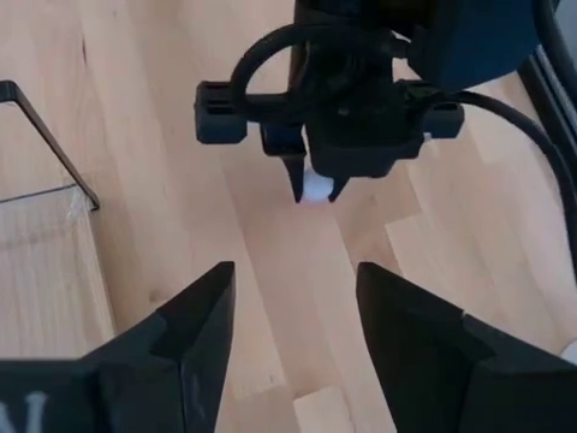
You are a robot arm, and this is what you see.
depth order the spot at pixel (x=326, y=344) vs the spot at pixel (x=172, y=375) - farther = the spot at pixel (x=326, y=344)
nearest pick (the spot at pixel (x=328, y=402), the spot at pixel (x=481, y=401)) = the spot at pixel (x=481, y=401)
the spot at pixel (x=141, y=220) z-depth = 34.8 centimeters
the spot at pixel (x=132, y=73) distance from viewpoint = 37.8 centimeters
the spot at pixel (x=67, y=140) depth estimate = 34.9 centimeters
